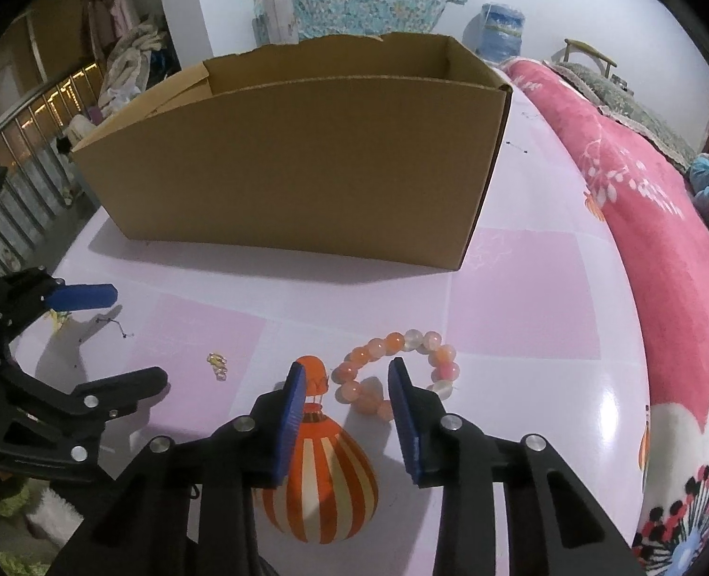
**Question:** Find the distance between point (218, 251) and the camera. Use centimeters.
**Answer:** ~18.7 centimeters

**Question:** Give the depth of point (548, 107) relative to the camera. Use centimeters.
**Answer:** ~30.0 centimeters

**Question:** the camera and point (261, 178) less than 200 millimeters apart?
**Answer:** Yes

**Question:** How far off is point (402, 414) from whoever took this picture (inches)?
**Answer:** ~3.5 inches

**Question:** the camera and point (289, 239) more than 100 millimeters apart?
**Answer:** Yes

